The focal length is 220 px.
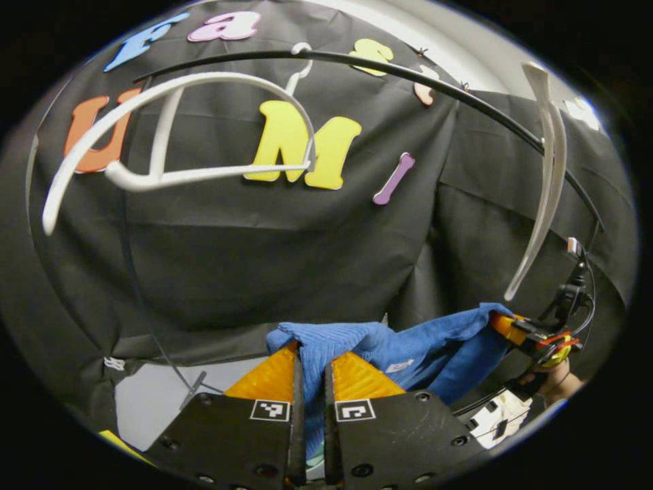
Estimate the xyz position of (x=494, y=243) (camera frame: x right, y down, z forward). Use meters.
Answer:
(0.632, -0.010, 0.625)

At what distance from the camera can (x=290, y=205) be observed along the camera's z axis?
61.6 cm

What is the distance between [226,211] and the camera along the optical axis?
0.534 m

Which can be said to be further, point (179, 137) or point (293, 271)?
point (293, 271)

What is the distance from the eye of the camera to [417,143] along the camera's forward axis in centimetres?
71.2

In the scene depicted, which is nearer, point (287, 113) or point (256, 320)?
point (287, 113)

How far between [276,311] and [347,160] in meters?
0.684

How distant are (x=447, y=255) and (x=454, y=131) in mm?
647

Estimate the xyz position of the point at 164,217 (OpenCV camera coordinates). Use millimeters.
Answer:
(-427, -86, 451)

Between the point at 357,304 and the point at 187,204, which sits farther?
the point at 357,304

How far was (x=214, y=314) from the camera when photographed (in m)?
0.679

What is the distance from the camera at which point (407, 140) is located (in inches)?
27.08

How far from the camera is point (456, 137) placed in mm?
724

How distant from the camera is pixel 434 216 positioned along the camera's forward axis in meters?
0.894

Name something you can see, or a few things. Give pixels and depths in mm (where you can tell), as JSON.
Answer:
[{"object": "black cloth wall", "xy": [262, 258], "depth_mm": 656}, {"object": "white plastic hanger", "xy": [173, 136]}, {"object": "blue ribbed garment", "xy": [410, 344]}, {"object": "thin black rail", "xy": [438, 85]}]

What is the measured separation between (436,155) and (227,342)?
1297 millimetres

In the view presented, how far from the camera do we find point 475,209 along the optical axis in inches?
27.54

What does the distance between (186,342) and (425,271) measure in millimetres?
1123
